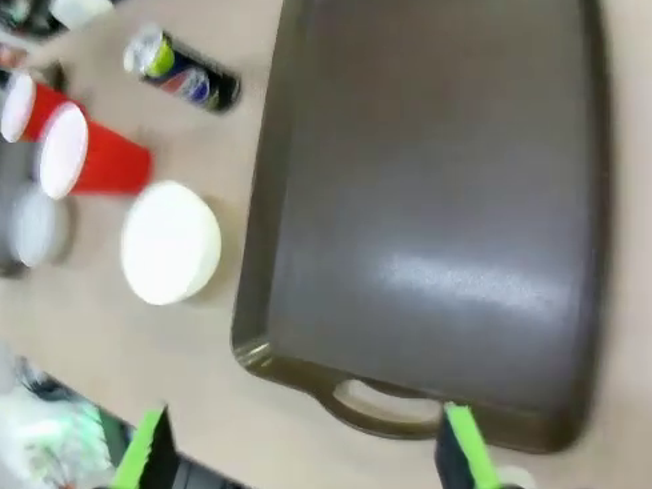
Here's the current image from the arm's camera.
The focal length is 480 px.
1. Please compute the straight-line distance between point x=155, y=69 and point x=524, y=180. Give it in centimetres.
My estimate is 31.0 cm.
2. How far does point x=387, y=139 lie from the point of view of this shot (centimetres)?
37.4 cm from the camera.
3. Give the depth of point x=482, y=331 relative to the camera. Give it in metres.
I'd estimate 0.319 m.
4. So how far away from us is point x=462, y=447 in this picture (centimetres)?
It's roughly 10.9 cm from the lens.
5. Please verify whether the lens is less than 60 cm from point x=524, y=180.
Yes.
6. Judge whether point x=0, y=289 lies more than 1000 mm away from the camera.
No.
